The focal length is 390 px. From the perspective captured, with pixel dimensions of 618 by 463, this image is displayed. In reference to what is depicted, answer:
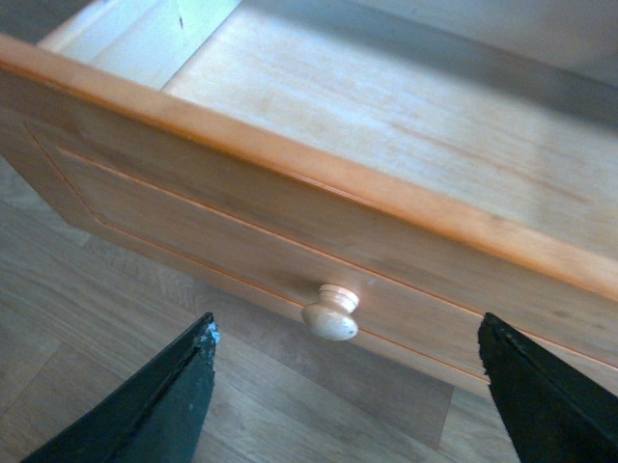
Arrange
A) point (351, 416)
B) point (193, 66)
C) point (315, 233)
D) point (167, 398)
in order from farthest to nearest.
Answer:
1. point (351, 416)
2. point (193, 66)
3. point (315, 233)
4. point (167, 398)

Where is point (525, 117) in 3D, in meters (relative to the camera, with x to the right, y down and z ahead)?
(0.164, -0.091, 0.289)

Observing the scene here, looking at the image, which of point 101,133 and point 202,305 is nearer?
point 101,133

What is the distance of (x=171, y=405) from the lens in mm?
72

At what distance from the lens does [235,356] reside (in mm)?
483

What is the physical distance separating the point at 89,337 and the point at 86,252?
0.123m

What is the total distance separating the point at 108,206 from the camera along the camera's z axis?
0.636 feet

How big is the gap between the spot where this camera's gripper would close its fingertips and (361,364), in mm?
414

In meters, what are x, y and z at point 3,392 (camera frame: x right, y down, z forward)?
(-0.361, 0.184, 0.450)

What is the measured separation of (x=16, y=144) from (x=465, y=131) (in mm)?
270

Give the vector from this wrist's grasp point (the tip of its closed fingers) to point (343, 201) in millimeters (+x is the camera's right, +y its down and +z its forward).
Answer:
(2, -33, 15)

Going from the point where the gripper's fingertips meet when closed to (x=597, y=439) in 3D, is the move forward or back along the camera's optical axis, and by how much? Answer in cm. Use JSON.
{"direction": "back", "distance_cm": 3.7}

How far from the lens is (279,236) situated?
5.90 inches

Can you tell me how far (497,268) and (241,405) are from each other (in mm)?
418

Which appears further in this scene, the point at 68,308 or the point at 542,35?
the point at 68,308

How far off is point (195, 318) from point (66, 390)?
0.168 meters

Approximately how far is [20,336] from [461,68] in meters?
0.579

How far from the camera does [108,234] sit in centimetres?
23.6

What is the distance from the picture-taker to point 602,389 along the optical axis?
0.233 ft

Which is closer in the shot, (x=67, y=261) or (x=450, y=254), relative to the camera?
(x=450, y=254)

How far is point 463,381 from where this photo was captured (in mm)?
211

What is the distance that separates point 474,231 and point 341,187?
40 mm

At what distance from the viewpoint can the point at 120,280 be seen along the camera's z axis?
520 millimetres

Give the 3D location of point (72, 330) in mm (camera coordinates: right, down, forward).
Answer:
(-302, 120, 487)

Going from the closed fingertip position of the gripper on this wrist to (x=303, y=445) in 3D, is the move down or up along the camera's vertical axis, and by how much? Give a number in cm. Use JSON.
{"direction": "down", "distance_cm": 22.0}

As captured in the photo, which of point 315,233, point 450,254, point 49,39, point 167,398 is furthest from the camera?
point 49,39

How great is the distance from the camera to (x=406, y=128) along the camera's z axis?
27.3 centimetres
